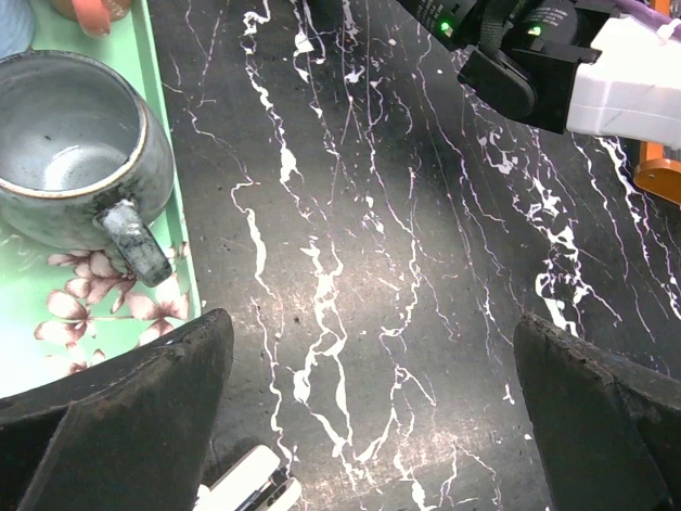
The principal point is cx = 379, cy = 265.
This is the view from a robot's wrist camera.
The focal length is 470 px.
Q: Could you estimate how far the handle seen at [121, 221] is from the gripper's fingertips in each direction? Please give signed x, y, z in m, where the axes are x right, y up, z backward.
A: (-0.125, 0.039, -0.081)
